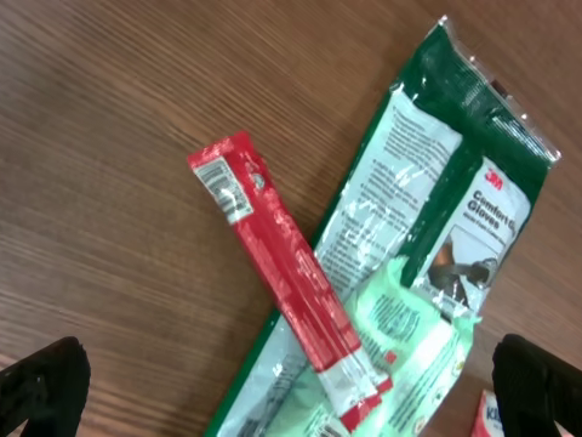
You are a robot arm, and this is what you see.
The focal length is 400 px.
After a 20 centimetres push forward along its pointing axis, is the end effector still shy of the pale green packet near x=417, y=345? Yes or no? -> no
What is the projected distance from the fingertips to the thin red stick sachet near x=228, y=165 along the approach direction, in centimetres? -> ~11 centimetres
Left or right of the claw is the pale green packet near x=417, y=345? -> right
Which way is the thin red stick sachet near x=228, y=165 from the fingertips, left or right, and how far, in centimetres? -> left: 3 centimetres
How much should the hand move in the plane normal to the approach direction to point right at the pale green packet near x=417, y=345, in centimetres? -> right: 6 centimetres, down: 8 centimetres
